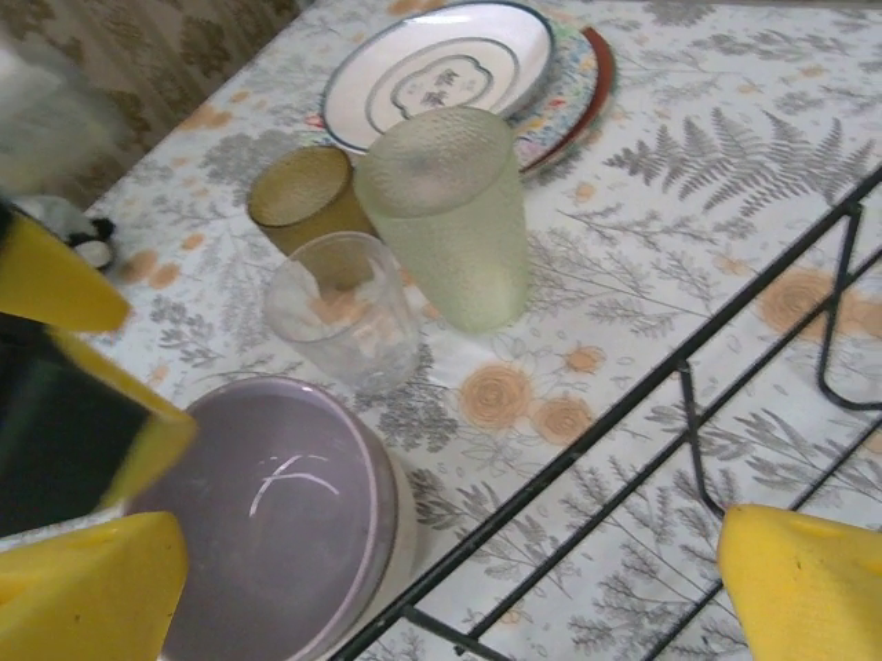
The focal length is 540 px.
Sweeping a sheet leftward across the whole view, which ends up covered first: the pale green tumbler or the amber cup?
A: the pale green tumbler B: the amber cup
A
If this picture were projected onto a translucent screen, which side would the amber cup be on for someone watching from behind it: left or right?
A: right B: left
A
